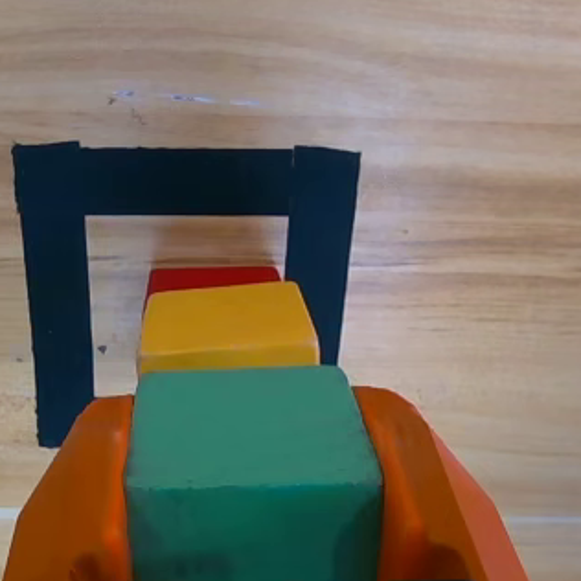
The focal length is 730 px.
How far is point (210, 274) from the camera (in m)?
0.227
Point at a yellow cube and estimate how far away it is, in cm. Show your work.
Pixel: (243, 326)
Endpoints: (142, 331), (311, 322)
Span in the image = √((311 − 142)² + (331 − 322)²) = 169 px
True span ≈ 3.7 cm
Distance from the camera = focal length × true span / span in the image = 730 × 3.7 / 169 = 16.0 cm
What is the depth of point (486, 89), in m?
0.205
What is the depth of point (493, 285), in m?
0.231
